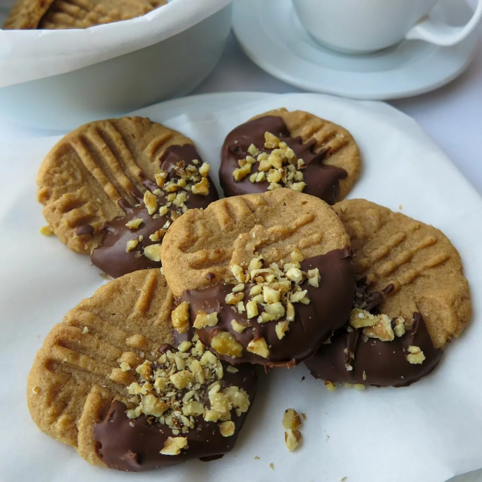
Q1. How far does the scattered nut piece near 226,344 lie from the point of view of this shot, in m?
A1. Looks like 0.203 meters.

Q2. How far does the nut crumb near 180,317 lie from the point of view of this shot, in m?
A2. Looks like 0.214 meters.

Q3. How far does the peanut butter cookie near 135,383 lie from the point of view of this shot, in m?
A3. Looks like 0.214 meters.

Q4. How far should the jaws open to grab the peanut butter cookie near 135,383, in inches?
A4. 2.4 inches, roughly.

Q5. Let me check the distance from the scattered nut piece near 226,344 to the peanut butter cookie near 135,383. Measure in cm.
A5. Best guess: 3.2 centimeters.

